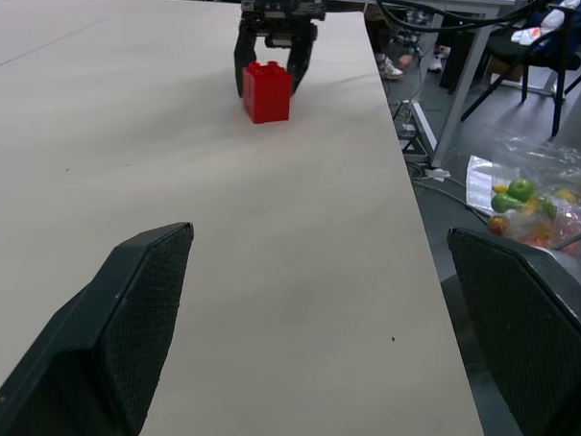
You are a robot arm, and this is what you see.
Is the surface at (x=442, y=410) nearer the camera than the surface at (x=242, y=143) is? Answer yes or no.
Yes

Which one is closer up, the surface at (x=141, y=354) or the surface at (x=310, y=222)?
surface at (x=141, y=354)

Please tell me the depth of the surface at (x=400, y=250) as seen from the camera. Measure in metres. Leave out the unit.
0.202

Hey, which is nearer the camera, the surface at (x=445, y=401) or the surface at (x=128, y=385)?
surface at (x=128, y=385)

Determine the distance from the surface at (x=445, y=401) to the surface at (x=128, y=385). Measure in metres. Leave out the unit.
0.117

